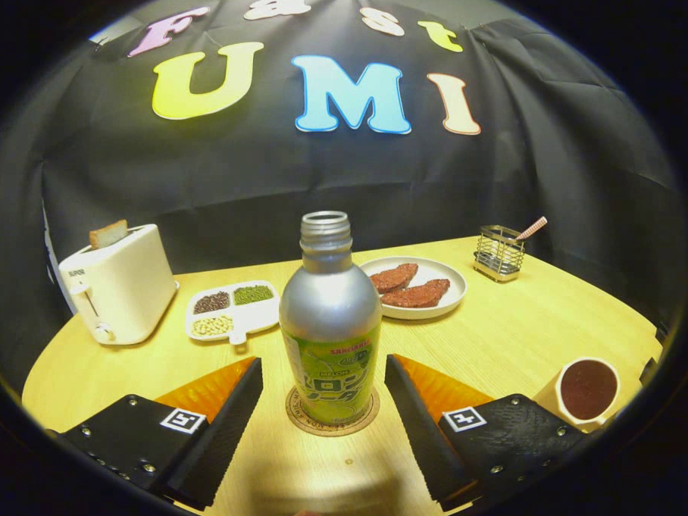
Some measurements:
Give the depth of the coaster at pixel x=332, y=423 relative to the camera.
about 0.168 meters

distance from the plate at pixel x=415, y=286 to the table at pixel x=516, y=329?
about 0.193 meters

Could you estimate how far the bottle at pixel x=330, y=318 is from the camera?
about 0.120 meters

The plate at pixel x=415, y=286 closer than the table at pixel x=516, y=329? Answer yes or no.
no

quick q: the toaster at pixel x=118, y=293 under 0.4 meters from the cam? Answer yes or no.
yes

How far away does point x=337, y=398 sit from the point where this was shot?
about 0.146 meters

please estimate depth for point x=279, y=81
about 0.463 meters

